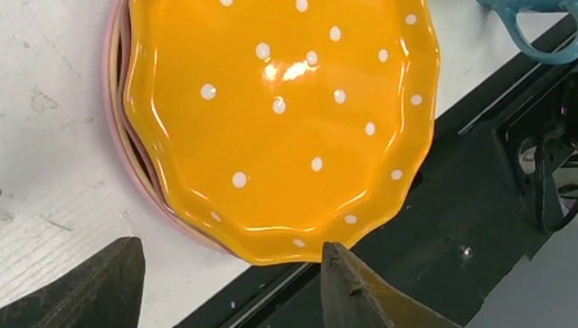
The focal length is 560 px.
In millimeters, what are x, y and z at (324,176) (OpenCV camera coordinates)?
(19, 7, 320)

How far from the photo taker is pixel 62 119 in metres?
0.281

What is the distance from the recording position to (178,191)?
0.261m

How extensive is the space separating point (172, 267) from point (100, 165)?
0.072 meters

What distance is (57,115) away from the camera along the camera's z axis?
279 millimetres

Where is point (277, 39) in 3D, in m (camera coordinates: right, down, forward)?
(-0.007, -0.064, 0.296)

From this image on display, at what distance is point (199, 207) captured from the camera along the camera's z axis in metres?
0.269

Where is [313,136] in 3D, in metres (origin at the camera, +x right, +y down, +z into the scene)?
(0.013, -0.015, 0.314)

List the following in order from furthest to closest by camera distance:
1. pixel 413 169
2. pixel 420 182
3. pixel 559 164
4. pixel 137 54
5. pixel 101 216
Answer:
pixel 559 164 > pixel 420 182 > pixel 413 169 > pixel 101 216 > pixel 137 54

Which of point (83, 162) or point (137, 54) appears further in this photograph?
point (83, 162)

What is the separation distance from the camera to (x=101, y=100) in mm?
292

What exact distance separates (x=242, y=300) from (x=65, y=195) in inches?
5.10

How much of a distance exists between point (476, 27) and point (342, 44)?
0.615ft

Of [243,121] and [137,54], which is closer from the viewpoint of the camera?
[137,54]

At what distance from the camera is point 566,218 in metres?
0.538

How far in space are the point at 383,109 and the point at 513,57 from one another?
0.686 feet

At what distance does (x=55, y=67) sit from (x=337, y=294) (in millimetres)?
219

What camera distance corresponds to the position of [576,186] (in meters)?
0.537

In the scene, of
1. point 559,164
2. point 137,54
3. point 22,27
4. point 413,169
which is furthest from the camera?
point 559,164

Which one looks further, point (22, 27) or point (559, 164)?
point (559, 164)

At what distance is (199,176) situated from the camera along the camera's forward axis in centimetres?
27.4

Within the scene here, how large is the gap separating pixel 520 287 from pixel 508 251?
40mm

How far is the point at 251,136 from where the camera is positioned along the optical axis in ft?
0.953
